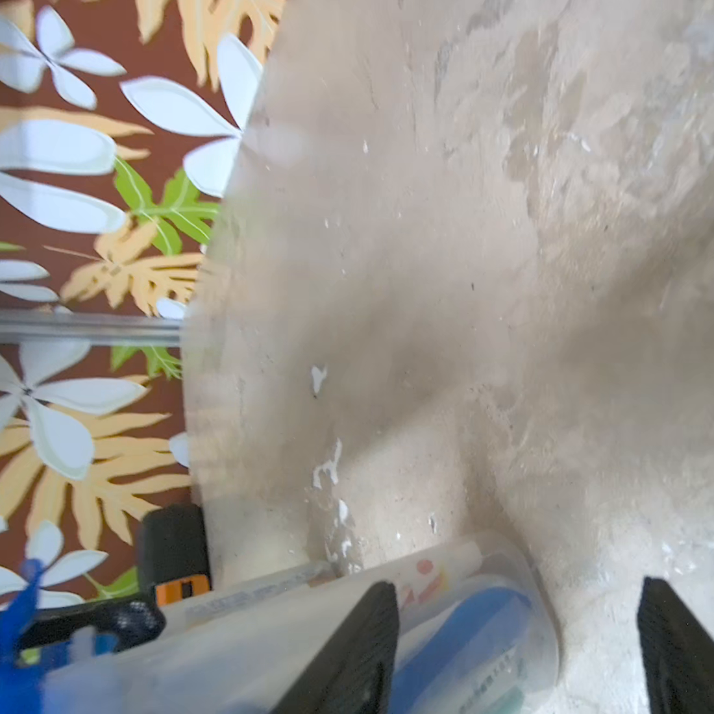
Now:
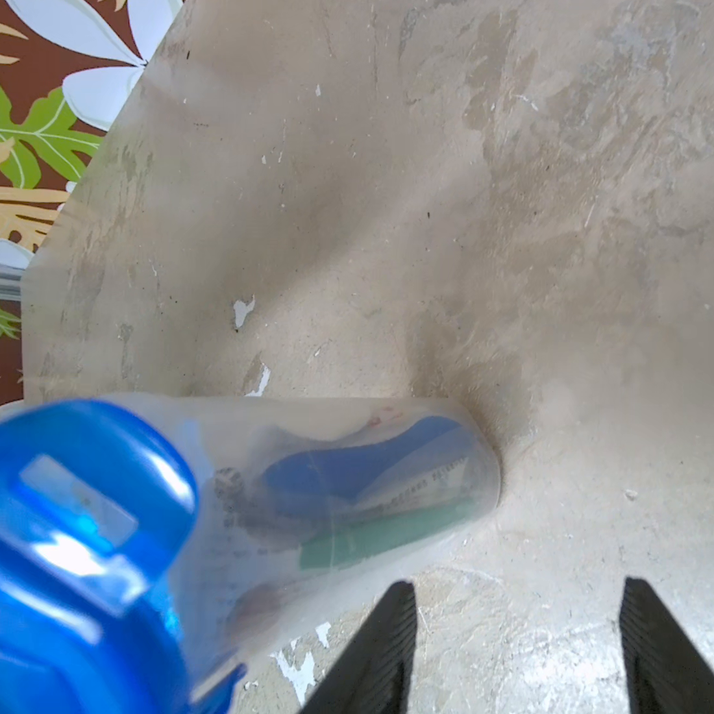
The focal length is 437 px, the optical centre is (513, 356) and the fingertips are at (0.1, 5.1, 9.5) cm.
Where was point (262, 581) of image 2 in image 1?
out of view
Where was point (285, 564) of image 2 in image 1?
out of view
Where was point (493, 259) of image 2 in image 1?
[545, 346]
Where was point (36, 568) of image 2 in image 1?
out of view
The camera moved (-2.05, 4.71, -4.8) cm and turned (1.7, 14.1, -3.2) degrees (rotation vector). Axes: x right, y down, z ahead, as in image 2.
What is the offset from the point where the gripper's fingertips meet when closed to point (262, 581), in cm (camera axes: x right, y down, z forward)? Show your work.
Match in image 1: out of view, so can't triangulate
Estimated depth ≈ 10.9 cm
Right of the camera ≈ -6.3 cm
Down from the camera ≈ 5.2 cm
Offset = (right, down, depth) - fingertips = (-6.3, 5.2, 10.9) - (0.1, 5.1, 9.5) = (-6.4, 0.1, 1.4) cm
Would the fingertips close on that exact spot? no
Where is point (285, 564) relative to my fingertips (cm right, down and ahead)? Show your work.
Match in image 1: out of view, so can't triangulate
Estimated depth ≈ 11.5 cm
Right of the camera ≈ -6.0 cm
Down from the camera ≈ 5.1 cm
Offset = (right, down, depth) - fingertips = (-6.0, 5.1, 11.5) - (0.1, 5.1, 9.5) = (-6.1, 0.0, 2.0) cm
Would the fingertips close on that exact spot? no
